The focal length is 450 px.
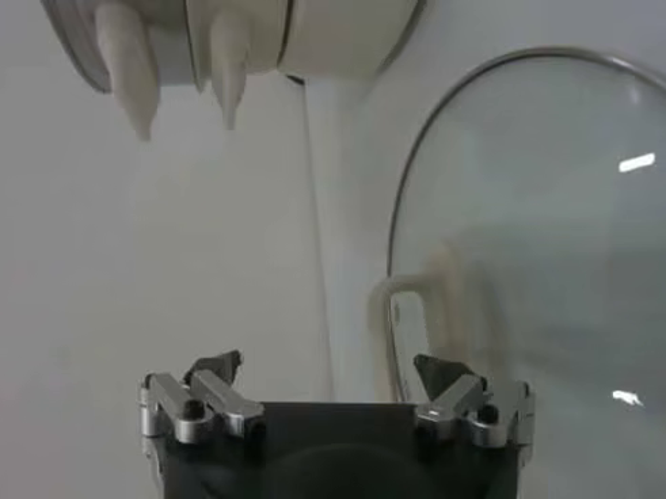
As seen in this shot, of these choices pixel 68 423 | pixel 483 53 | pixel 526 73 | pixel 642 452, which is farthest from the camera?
pixel 68 423

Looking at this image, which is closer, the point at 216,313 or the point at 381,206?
the point at 381,206

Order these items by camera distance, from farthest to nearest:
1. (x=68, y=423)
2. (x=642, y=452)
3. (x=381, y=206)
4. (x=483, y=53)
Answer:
1. (x=68, y=423)
2. (x=381, y=206)
3. (x=483, y=53)
4. (x=642, y=452)

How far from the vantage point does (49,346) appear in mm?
543

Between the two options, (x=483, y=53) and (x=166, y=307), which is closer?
(x=483, y=53)

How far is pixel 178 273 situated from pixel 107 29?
1.310 feet

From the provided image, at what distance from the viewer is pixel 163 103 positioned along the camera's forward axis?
1.965 feet

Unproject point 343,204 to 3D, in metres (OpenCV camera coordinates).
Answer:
(0.011, -0.050, 0.497)

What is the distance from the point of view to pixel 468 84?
0.846 feet

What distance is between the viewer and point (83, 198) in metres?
0.564

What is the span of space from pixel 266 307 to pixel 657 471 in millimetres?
485

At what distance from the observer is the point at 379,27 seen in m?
0.270

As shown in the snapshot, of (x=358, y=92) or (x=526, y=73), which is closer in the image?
(x=526, y=73)

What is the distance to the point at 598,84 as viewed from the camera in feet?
0.617

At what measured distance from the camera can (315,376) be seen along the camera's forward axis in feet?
2.030

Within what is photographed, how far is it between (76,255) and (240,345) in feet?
0.796

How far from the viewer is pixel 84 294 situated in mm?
557

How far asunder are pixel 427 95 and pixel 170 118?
0.422m

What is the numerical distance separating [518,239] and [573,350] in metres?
0.059

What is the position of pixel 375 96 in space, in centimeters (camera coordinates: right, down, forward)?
(3.5, -12.7, 37.6)

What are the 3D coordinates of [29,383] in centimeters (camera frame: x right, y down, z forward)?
(-38.0, 16.7, 53.5)

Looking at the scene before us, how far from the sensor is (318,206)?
61.2cm

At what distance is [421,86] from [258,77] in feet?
1.293
